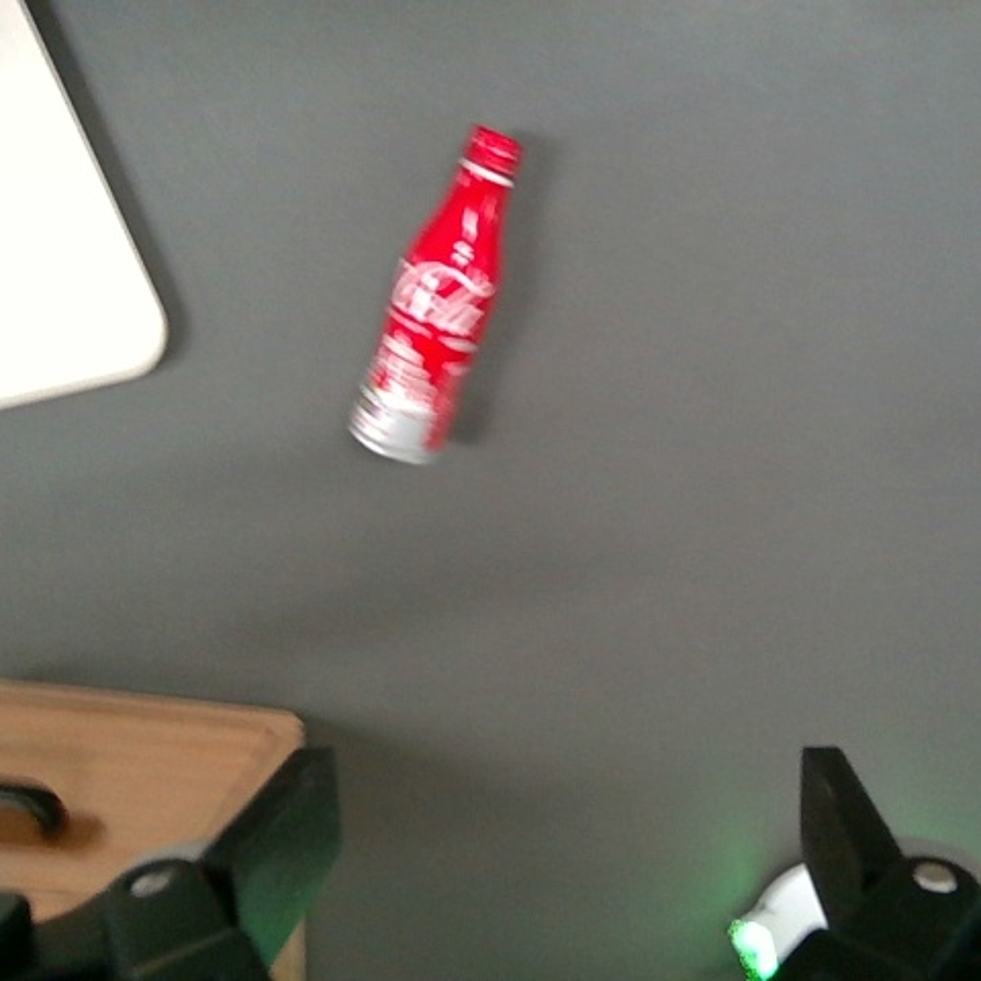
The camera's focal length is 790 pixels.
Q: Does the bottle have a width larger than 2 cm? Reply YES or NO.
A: YES
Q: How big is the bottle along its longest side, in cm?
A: 18.5
